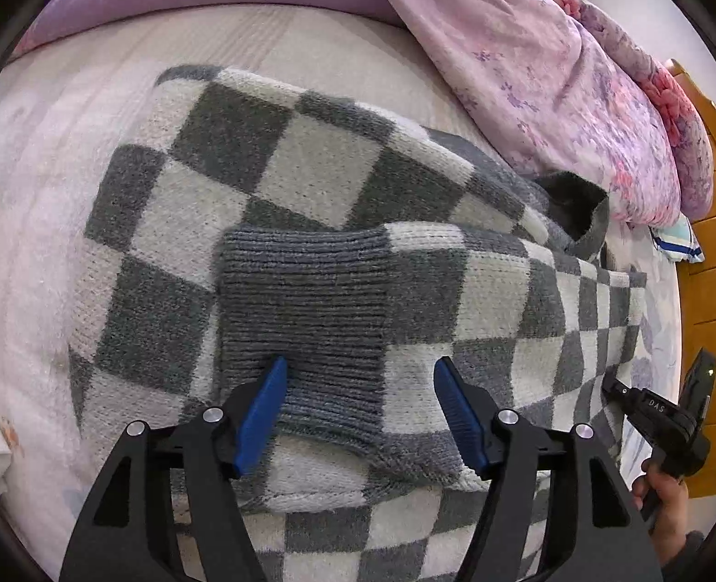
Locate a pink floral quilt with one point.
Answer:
[567,85]

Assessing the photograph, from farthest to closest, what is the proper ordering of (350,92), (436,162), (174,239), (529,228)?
(350,92) → (529,228) → (436,162) → (174,239)

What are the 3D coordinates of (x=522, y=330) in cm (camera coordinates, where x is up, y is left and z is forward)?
(-2.3, -9.4, 14.0)

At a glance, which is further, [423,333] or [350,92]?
[350,92]

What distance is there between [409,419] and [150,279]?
131 mm

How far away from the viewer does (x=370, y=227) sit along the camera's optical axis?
12.7 cm

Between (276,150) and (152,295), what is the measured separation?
0.085 meters

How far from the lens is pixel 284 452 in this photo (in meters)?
0.113

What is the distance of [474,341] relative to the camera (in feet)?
0.435

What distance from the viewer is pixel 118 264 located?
89 millimetres

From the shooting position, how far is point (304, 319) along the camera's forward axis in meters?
0.115

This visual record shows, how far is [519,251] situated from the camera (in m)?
0.134

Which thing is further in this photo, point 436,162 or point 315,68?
point 315,68

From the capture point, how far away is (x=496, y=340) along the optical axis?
0.448 ft

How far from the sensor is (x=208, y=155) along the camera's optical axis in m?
0.104

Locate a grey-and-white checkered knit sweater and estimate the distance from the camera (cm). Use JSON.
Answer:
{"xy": [278, 177], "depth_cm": 11.5}

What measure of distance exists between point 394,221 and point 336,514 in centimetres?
15.5

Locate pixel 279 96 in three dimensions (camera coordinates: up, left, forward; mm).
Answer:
(90, 37, 104)

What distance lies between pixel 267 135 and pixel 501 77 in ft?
0.782
